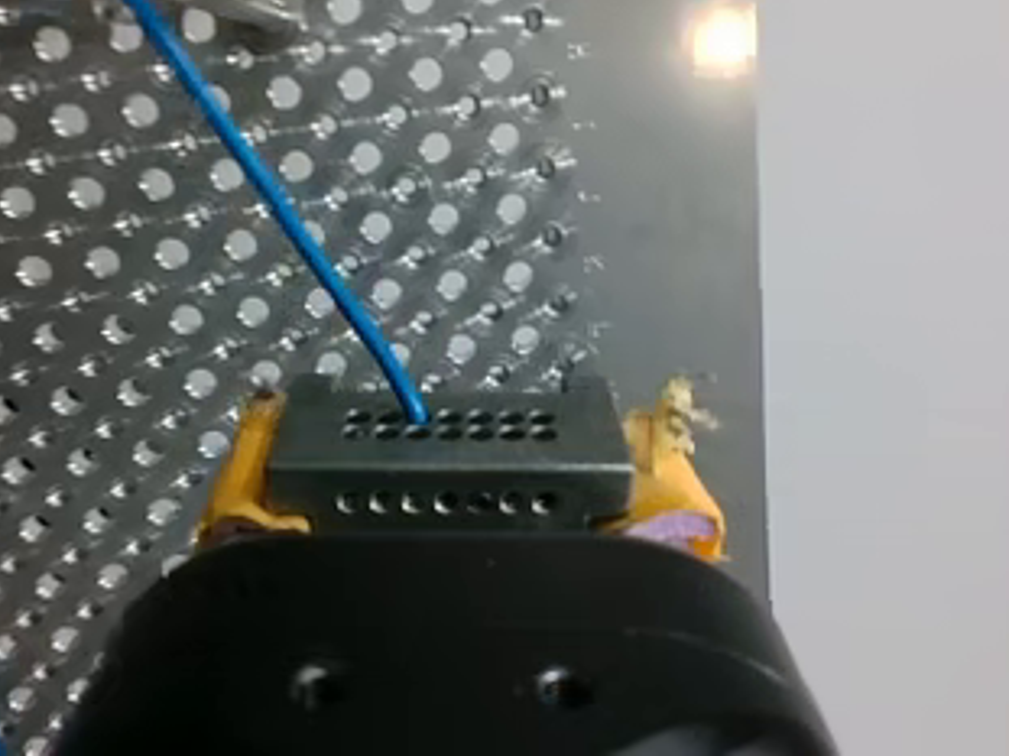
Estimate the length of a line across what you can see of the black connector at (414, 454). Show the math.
Physical size: about 4.2 cm
Edges: (271, 453), (627, 457)
Size in pixels = sqrt((627 - 271)^2 + (457 - 453)^2) = 356 px
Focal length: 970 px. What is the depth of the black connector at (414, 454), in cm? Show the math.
Distance from the camera = focal length * physical size / size in pixels = 970 * 4.2 / 356 = 11.4 cm
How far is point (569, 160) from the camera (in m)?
0.28
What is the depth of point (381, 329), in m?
0.29
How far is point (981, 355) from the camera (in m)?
0.31
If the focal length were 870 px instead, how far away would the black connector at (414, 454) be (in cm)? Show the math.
Distance from the camera = focal length * physical size / size in pixels = 870 * 4.2 / 356 = 10.3 cm
